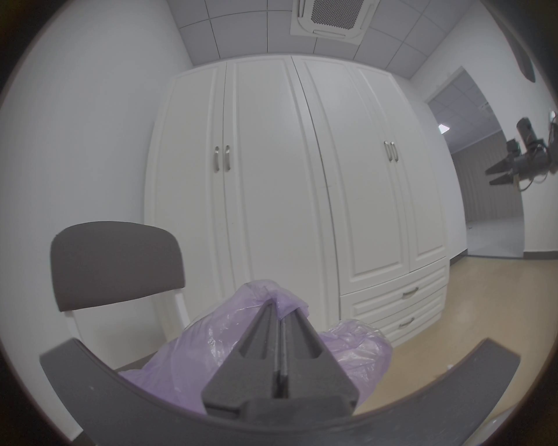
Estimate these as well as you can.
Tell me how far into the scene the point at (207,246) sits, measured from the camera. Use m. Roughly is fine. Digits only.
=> 0.54
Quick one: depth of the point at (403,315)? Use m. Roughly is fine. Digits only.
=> 0.55
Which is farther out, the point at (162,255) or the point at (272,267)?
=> point at (272,267)
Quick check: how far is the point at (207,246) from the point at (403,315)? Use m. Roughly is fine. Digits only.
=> 0.98
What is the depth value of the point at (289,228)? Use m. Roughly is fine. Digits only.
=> 0.55
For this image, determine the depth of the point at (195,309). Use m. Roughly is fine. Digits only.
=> 0.52
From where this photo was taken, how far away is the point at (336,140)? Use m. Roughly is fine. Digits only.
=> 0.59
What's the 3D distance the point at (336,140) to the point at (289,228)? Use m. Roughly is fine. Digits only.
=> 0.45
